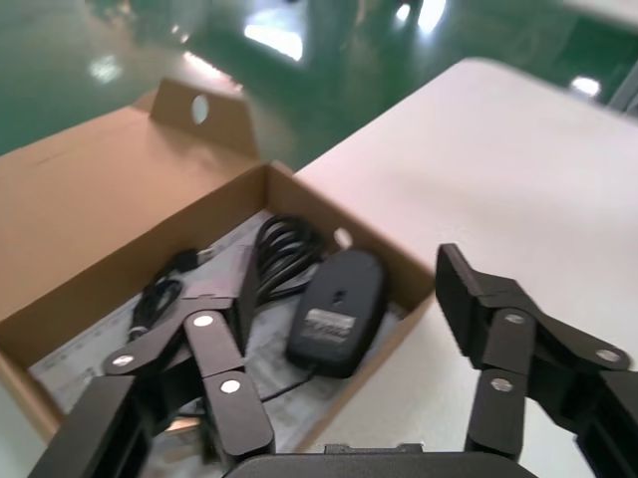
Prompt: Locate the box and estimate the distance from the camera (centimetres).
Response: (x=43, y=224), 31.5 centimeters

